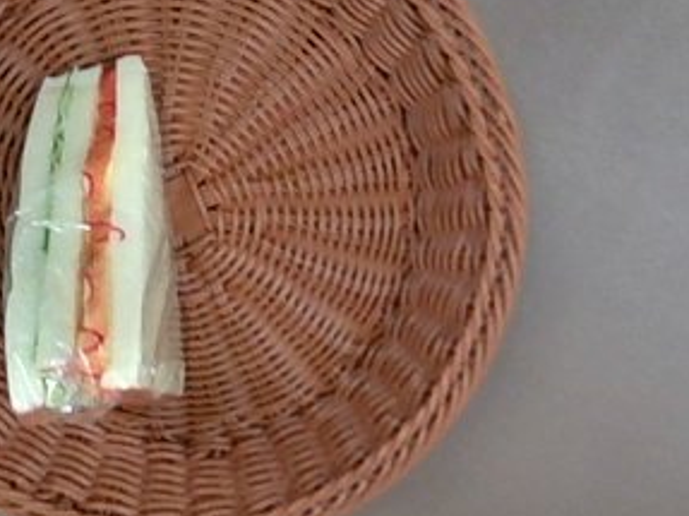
Would pixel (522, 488) be more than 300 millimeters from the camera in this shot?
Answer:
Yes
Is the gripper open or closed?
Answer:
No gripper is visible
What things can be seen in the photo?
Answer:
A wrapped sandwich, a wicker basket and a grey surface
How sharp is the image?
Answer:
The image is somewhat soft and grainy, but the main things are still easy to make out.
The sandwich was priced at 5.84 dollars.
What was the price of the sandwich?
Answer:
5.84 dollars
Pixel (416, 433) from the basket at (301, 174), distance?
Answer:
Roughly 121 millimeters
